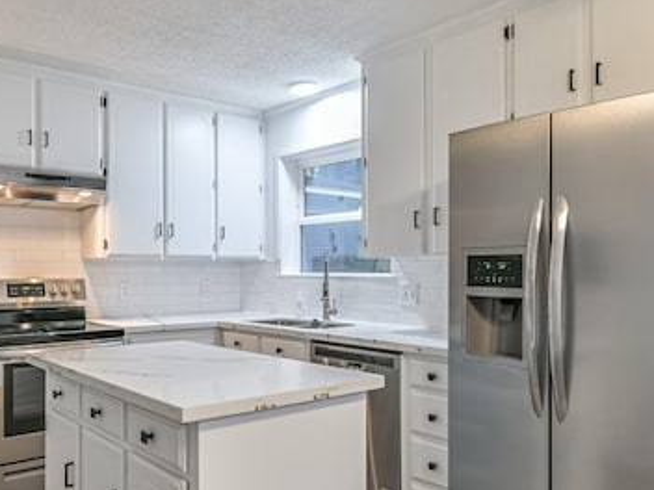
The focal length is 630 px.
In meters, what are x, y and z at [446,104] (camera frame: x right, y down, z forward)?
(0.56, -0.66, 3.11)

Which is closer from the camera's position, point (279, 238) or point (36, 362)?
point (36, 362)

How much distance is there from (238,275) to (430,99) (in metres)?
2.32

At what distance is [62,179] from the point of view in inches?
136

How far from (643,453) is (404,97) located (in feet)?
6.56

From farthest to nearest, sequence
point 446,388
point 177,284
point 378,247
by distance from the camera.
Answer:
point 177,284
point 378,247
point 446,388

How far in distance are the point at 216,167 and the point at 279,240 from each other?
70 cm

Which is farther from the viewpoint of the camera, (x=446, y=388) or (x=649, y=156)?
(x=446, y=388)

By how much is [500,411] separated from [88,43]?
2.64m

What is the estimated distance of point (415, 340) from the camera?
9.96 feet

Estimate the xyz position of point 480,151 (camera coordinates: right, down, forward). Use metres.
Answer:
(0.55, -0.34, 2.40)

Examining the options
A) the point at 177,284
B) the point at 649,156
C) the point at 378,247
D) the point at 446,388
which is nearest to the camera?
the point at 649,156

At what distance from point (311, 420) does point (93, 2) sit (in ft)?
6.79

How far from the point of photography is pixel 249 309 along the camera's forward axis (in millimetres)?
4866

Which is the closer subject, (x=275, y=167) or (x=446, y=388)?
(x=446, y=388)

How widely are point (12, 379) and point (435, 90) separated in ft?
8.55

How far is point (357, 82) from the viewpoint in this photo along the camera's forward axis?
398 cm

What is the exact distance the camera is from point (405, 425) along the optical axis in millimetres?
2948

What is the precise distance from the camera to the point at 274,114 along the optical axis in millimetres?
4633

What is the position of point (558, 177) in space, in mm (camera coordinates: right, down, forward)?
(750, -219, 2177)

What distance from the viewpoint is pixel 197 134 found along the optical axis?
4.30 meters

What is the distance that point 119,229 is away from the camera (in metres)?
3.87

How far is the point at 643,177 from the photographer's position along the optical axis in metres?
2.00
